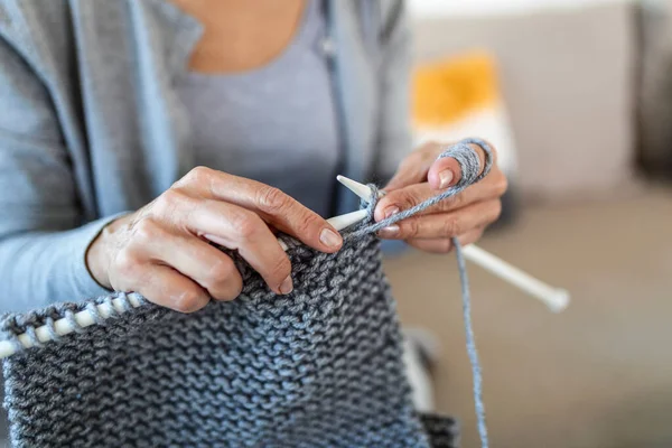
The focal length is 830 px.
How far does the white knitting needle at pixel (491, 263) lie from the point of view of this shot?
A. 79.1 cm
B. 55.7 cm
B
